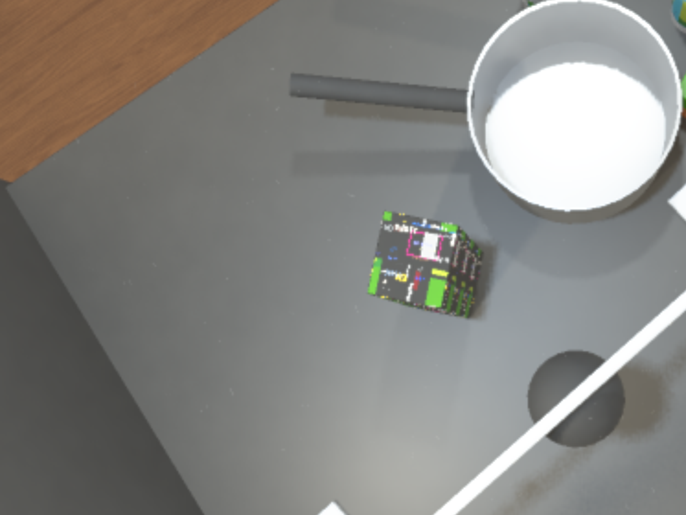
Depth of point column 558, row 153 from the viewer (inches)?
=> About 41 inches from the camera.
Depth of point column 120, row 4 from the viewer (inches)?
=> About 77 inches from the camera.
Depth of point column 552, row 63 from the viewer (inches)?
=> About 41 inches from the camera.
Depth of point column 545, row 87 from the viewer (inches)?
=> About 41 inches from the camera.
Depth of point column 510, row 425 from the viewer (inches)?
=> About 40 inches from the camera.
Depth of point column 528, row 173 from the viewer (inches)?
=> About 41 inches from the camera.
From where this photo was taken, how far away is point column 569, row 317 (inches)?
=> Estimated at 40 inches.
